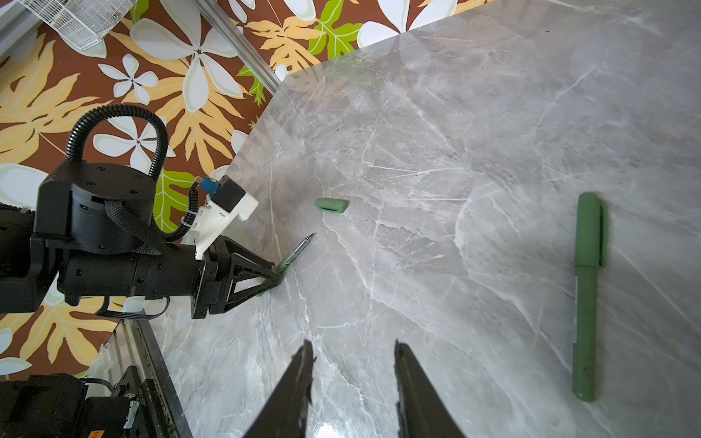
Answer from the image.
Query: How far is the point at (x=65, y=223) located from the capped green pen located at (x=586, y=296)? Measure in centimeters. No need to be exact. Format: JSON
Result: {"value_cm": 40}
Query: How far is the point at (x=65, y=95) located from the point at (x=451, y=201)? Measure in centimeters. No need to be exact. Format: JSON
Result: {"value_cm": 75}
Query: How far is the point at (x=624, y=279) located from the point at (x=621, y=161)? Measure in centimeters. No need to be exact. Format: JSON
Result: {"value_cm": 9}
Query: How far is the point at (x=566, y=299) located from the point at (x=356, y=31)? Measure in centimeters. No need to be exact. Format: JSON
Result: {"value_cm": 58}
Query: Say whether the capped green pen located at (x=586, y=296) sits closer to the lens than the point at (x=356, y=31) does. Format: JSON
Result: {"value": true}
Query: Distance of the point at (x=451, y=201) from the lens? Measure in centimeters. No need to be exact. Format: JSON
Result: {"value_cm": 27}
